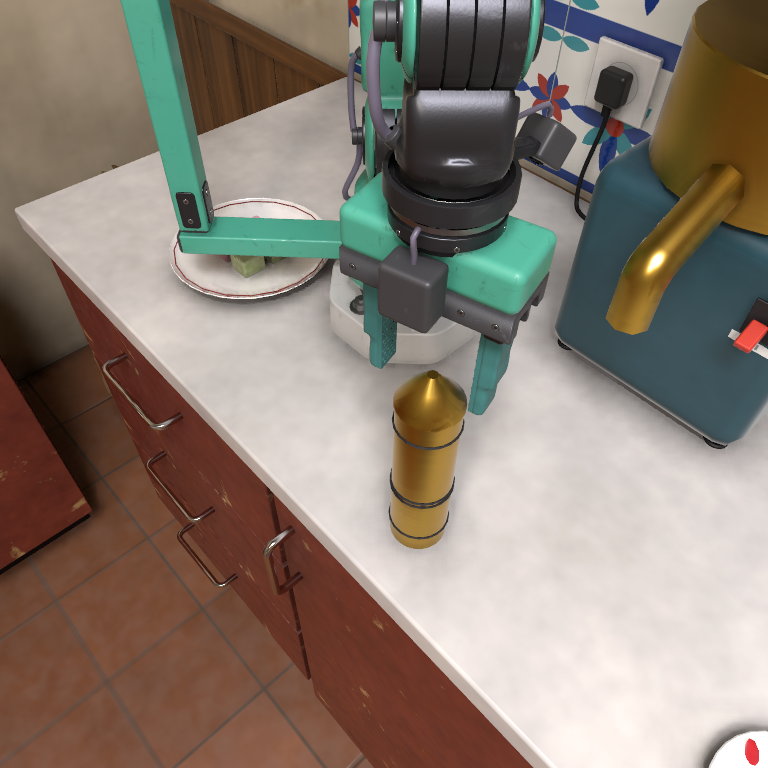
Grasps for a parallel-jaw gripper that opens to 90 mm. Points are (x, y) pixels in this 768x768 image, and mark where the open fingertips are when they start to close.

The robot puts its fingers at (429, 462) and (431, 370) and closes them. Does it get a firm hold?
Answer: Yes

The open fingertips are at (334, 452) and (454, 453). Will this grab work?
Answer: No

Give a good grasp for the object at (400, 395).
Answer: [[378, 407], [481, 413]]

